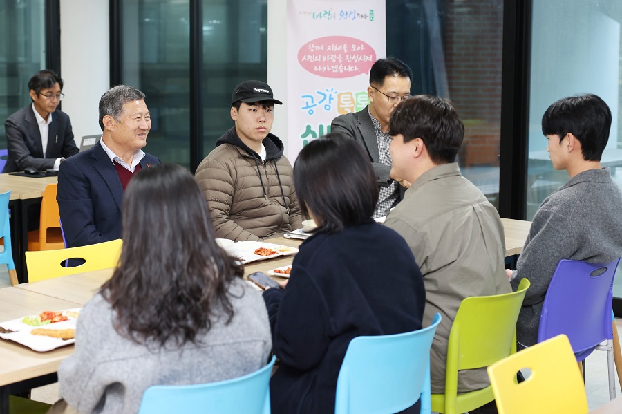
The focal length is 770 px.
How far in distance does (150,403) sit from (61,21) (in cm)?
662

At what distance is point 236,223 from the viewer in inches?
137

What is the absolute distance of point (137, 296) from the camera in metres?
1.46

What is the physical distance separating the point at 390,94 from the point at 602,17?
5.03ft

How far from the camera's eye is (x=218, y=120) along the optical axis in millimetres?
6887

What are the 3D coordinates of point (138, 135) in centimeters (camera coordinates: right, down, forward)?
(-76, -31, 338)

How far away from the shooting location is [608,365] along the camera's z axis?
9.50 ft

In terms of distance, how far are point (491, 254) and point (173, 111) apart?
5.31 metres

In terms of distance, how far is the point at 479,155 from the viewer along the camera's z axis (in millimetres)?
5004

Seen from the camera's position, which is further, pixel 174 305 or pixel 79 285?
pixel 79 285

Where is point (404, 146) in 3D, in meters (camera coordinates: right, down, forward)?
(0.29, -0.19, 2.35)

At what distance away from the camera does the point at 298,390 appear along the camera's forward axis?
1.90m

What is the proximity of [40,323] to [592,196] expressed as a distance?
1787 mm

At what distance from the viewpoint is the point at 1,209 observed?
4262 millimetres

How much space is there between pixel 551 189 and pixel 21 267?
334 cm

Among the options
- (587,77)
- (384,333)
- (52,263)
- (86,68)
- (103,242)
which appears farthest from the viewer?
(86,68)

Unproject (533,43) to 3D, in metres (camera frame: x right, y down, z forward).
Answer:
(1.36, -1.00, 4.71)

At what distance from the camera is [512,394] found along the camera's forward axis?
1537 millimetres

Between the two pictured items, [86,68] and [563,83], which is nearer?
[563,83]

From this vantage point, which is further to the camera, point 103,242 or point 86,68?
point 86,68

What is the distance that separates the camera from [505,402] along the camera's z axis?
151 centimetres

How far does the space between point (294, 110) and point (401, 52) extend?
954 mm

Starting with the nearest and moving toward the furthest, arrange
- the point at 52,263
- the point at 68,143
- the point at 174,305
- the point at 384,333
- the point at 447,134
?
the point at 174,305 < the point at 384,333 < the point at 447,134 < the point at 52,263 < the point at 68,143
